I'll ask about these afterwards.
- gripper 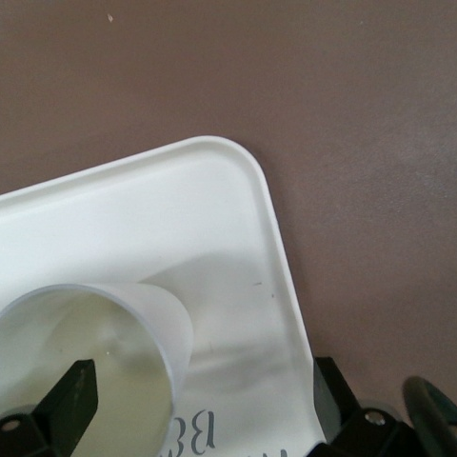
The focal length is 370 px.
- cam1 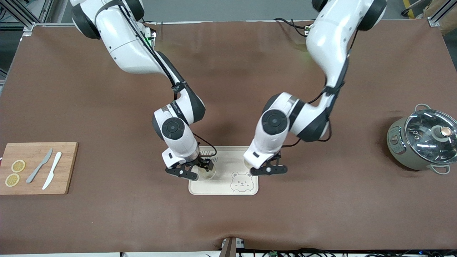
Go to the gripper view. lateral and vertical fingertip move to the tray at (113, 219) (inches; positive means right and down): [-2.2, -2.3]
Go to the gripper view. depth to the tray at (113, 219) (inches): 8.4
